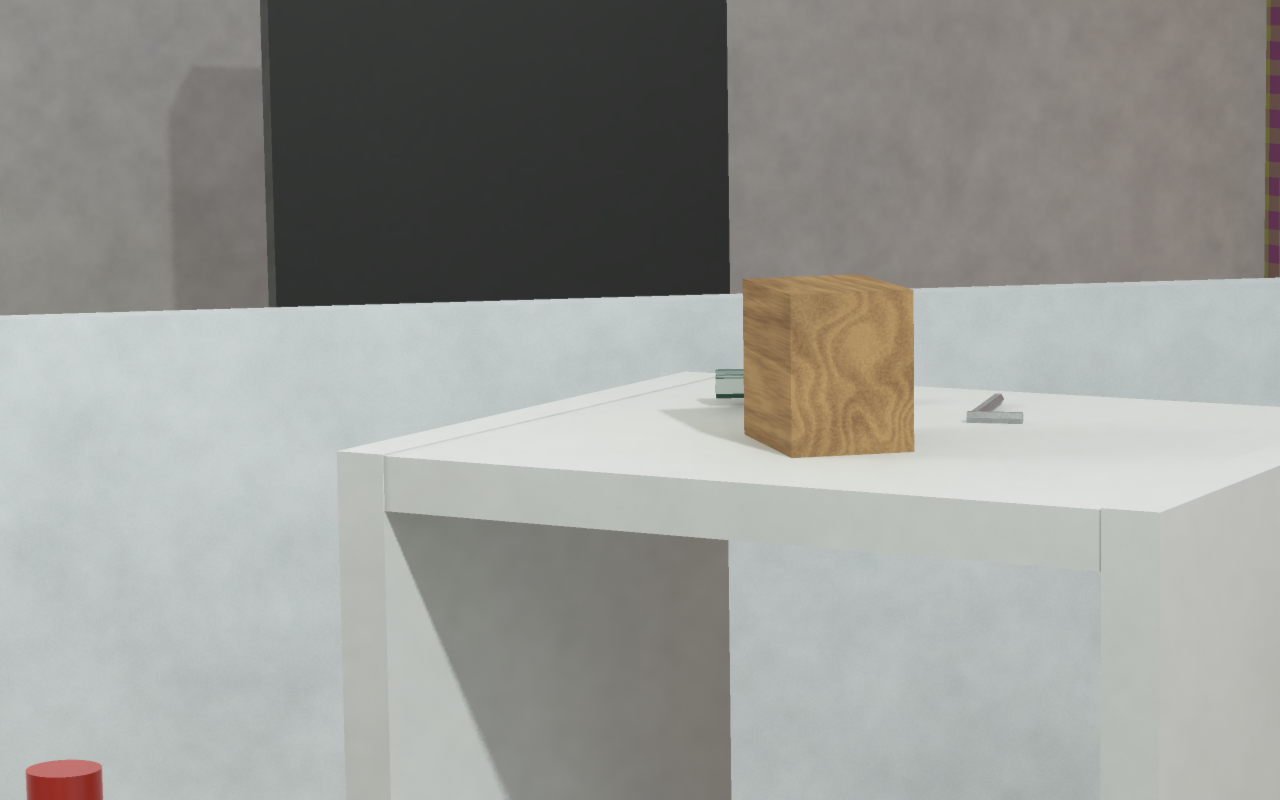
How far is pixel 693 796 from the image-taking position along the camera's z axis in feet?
4.033

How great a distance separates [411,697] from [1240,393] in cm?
67.1

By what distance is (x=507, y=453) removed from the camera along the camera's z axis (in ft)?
3.445

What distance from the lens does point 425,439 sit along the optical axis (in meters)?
1.079

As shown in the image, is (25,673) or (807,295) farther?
(25,673)

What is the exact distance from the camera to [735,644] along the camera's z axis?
5.281 feet

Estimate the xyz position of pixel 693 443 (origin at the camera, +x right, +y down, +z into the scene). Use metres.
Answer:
(0.017, 0.014, 1.065)

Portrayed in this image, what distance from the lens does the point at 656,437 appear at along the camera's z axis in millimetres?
1080

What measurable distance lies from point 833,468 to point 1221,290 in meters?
0.654

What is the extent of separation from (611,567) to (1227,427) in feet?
0.720

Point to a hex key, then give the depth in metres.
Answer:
(990, 416), 1.099 metres

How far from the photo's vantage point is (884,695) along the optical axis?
162.3 cm

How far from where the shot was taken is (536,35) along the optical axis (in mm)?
3030

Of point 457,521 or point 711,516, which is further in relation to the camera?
point 457,521

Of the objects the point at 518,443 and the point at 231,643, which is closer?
the point at 518,443

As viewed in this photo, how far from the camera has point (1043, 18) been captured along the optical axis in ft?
13.571

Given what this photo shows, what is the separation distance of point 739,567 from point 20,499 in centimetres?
33.3

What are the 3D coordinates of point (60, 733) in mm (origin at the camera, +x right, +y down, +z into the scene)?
(-265, 152, 1569)
